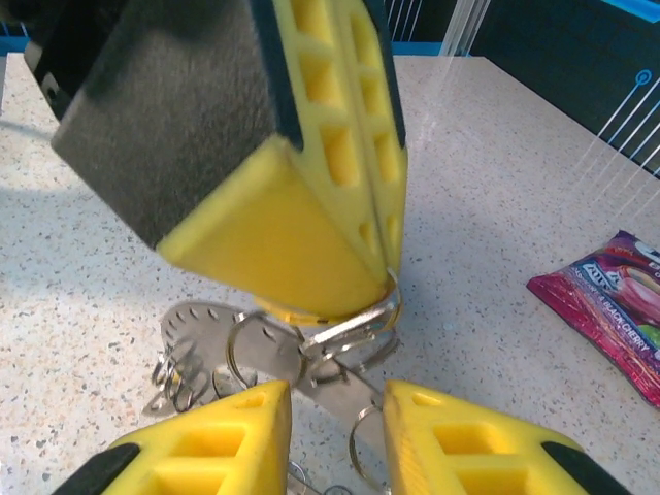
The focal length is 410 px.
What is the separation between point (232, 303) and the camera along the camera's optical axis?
27.2 cm

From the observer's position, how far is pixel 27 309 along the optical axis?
0.240m

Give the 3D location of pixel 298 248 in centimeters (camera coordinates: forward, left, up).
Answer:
(6.4, 0.5, 0.1)

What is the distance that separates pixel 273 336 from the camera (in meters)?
0.118

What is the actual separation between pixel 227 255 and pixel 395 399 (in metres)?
0.044

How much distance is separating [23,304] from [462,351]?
0.926 ft

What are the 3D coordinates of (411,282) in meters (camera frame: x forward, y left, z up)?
(0.314, -0.062, -0.024)

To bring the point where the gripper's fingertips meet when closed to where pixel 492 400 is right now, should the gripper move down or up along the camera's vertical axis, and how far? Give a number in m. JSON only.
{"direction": "down", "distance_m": 0.061}

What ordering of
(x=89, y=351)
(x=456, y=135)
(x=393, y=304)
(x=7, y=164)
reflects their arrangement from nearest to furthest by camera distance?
(x=393, y=304), (x=89, y=351), (x=7, y=164), (x=456, y=135)

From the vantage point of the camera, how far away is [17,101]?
0.378 meters

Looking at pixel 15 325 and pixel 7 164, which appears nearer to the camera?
pixel 15 325

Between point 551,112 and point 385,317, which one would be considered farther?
point 551,112

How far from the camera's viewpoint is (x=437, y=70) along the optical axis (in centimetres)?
63.3

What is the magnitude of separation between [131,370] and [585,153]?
0.575 metres

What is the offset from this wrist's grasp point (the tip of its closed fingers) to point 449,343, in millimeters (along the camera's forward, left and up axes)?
(187, -80, -30)

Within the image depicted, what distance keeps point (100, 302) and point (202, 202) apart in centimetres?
23.3

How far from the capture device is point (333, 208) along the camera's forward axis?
0.202 feet

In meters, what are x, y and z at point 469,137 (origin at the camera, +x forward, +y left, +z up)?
(0.495, -0.170, 0.140)

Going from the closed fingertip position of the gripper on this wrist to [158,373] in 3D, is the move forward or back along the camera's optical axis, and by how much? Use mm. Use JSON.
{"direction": "forward", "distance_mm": 134}

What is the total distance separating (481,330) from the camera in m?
0.293

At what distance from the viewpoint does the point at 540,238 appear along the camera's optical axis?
0.381m

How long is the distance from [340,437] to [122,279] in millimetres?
173

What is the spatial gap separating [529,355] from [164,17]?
30.2cm

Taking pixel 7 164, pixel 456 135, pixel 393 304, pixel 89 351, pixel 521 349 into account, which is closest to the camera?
pixel 393 304

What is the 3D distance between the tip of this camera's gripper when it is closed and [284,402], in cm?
1.4

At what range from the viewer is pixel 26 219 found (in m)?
0.287

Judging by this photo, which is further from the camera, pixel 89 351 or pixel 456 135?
pixel 456 135
